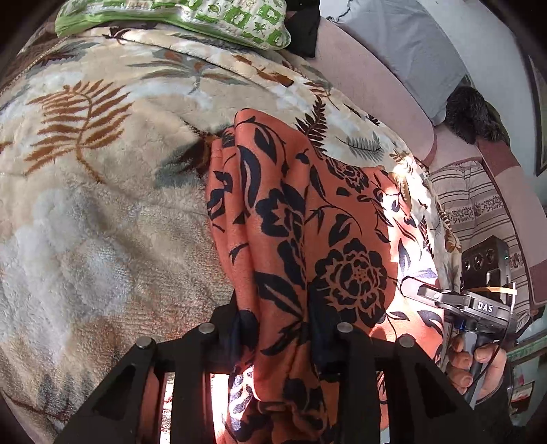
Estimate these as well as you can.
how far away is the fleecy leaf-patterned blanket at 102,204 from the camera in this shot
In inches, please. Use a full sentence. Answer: Looking through the camera, the fleecy leaf-patterned blanket at 102,204 is about 3.6 in away.
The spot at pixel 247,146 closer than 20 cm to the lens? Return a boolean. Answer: true
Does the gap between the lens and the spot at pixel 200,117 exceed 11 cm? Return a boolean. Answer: true
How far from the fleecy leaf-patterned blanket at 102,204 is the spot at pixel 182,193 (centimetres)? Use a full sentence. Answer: As the crow flies, the spot at pixel 182,193 to the fleecy leaf-patterned blanket at 102,204 is 5.7 cm.
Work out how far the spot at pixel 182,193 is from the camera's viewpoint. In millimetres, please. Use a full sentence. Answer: The spot at pixel 182,193 lies at roughly 133 mm from the camera.
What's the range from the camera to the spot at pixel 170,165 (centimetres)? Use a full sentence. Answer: From the viewpoint of this photo, the spot at pixel 170,165 is 13.6 cm away.
